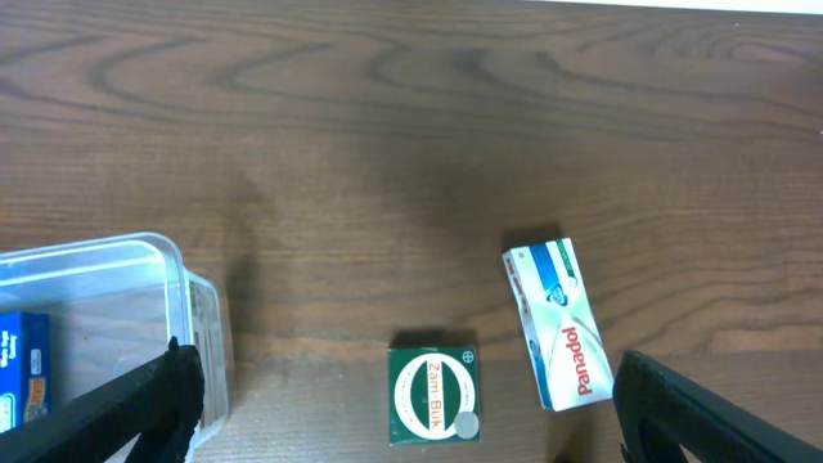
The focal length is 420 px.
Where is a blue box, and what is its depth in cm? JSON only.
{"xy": [23, 327], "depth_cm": 27.1}
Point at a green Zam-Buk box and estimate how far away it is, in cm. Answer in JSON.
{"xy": [432, 372], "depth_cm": 29.0}
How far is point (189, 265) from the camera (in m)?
0.320
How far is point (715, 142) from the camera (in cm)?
39.7
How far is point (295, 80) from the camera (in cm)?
37.2
